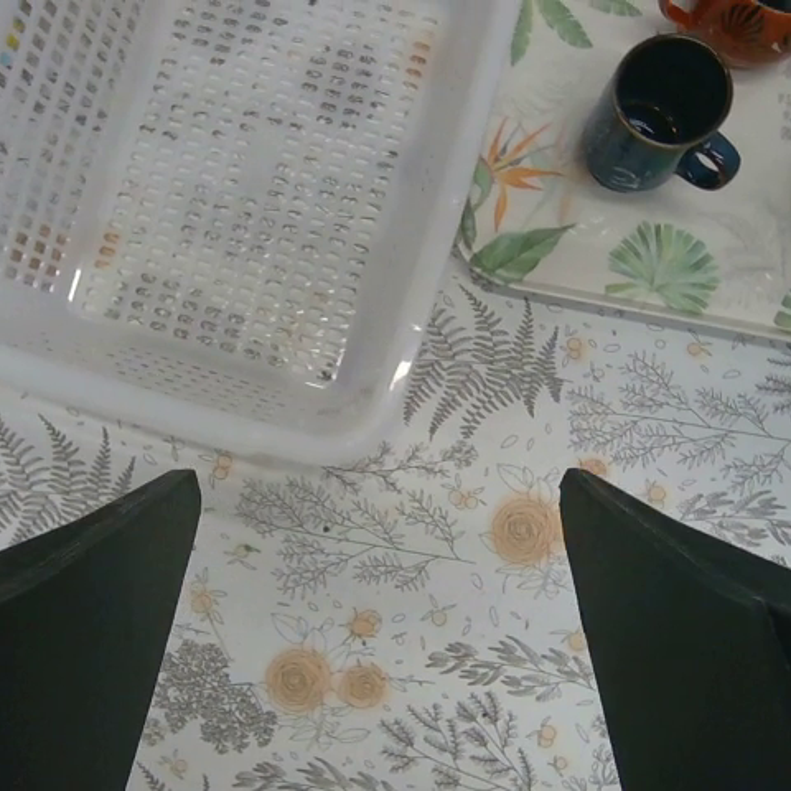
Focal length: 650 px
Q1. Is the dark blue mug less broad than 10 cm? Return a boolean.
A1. True

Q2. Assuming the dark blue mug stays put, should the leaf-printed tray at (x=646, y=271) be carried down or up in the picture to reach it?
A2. Up

